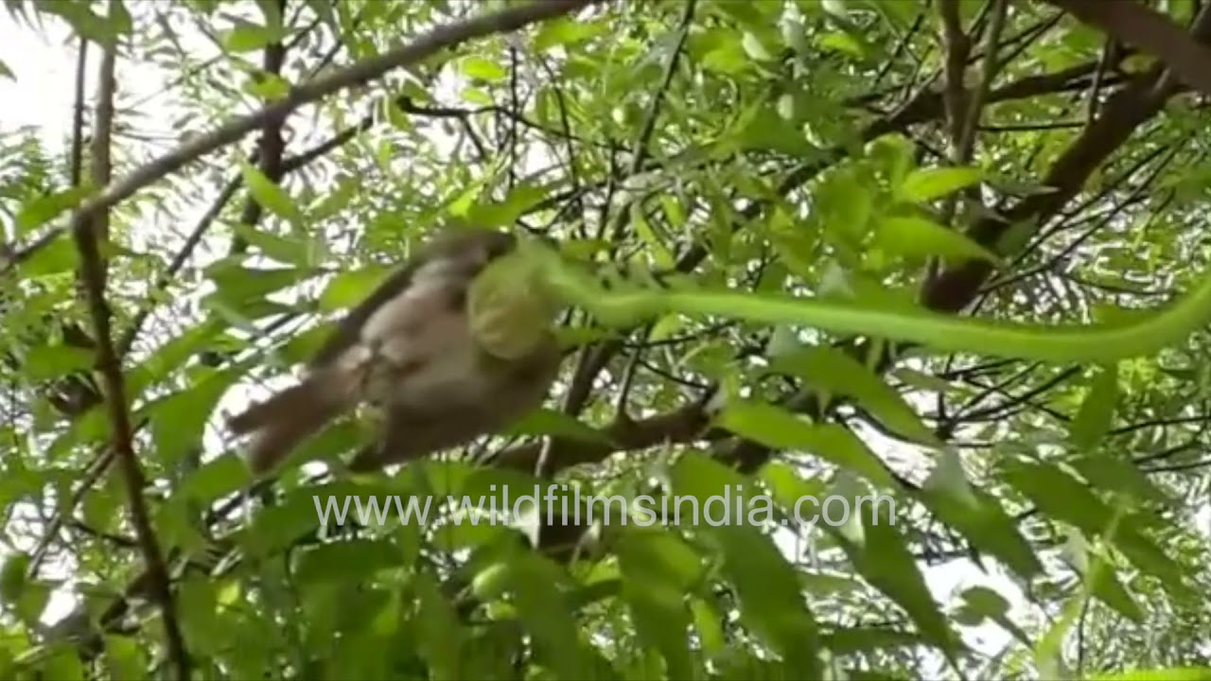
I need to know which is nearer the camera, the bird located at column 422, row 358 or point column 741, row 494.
The bird located at column 422, row 358
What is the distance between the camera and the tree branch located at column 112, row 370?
~1.48 meters
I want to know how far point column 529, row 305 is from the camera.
~1.07 meters
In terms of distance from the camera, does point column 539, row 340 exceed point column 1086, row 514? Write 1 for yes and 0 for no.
0
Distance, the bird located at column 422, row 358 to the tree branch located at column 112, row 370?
~0.44 meters
